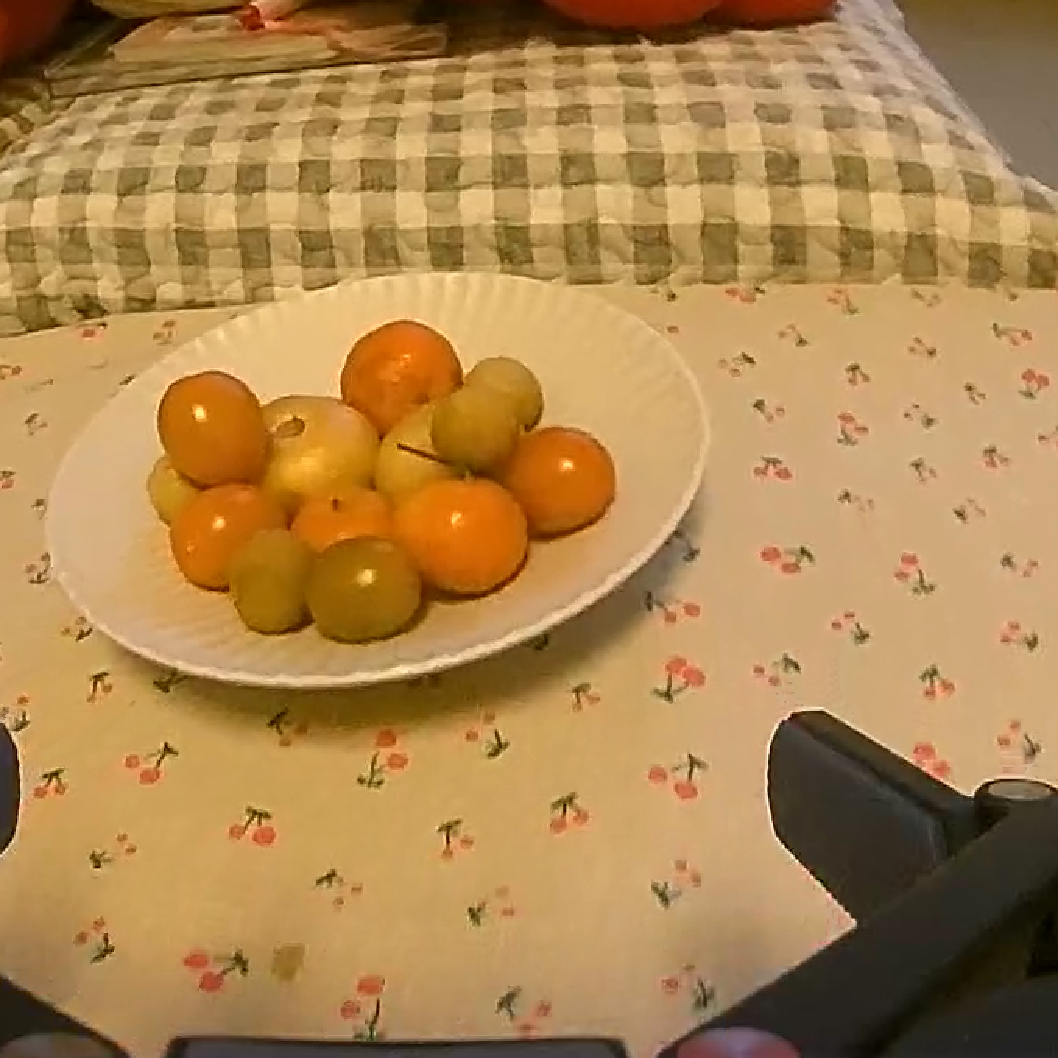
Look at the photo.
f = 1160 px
The true width of the orange fruit located at (466, 538) is 3 cm.
Comparing the orange fruit located at (466, 538) and the pale apple located at (320, 440), the more distant object is the pale apple.
By my estimate, the white plate located at (614, 376) is 39 cm from the camera.
